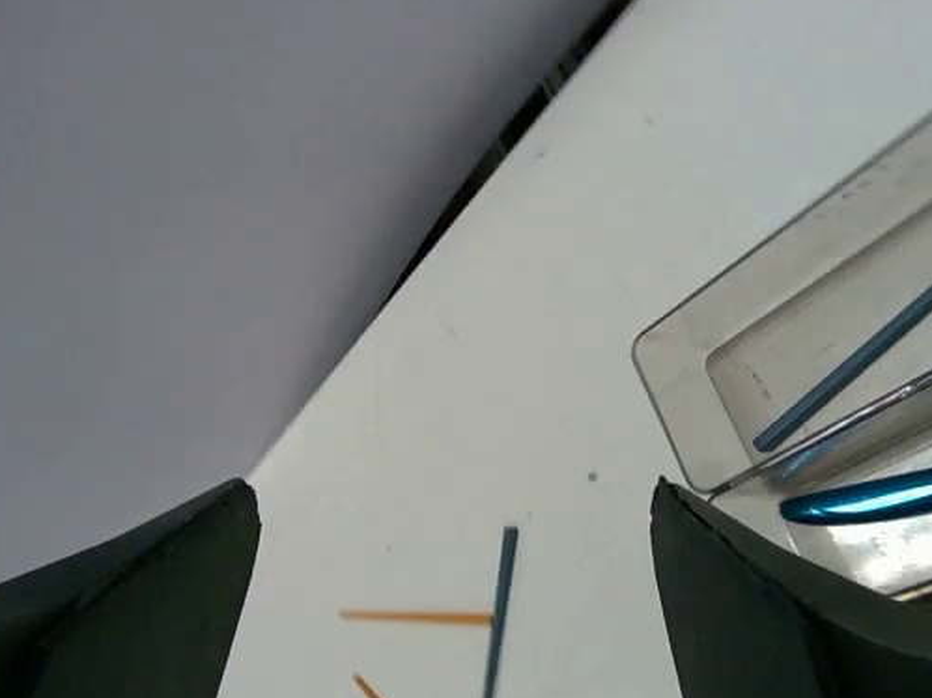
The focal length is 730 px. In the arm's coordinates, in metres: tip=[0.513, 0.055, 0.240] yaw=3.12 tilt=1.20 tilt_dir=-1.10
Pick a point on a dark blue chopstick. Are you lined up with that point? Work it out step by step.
Dark blue chopstick: pixel (860, 361)
Where the gripper would land if lowered straight down: (900, 491)
Offset right in the picture ≈ -0.014 m
Offset up in the picture ≈ 0.056 m
Picture right, in the arm's axes = (cos(yaw), sin(yaw)) = (cos(3.12), sin(3.12)) = (-1.000, 0.022)
Picture up, in the arm's axes = (-sin(yaw), cos(yaw)) = (-0.022, -1.000)
Move = offset right * picture right + offset up * picture up = -0.014 * (-1.000, 0.022) + 0.056 * (-0.022, -1.000) = (0.013, -0.056) m
Target = tip + move = (0.513, 0.055) + (0.013, -0.056) = (0.526, -0.001) m
Length of the move = sqrt(0.013^2 + (-0.056)^2) = 0.057 m
Lined up (within 0.02 m)? 0.057 >= 0.02, so no
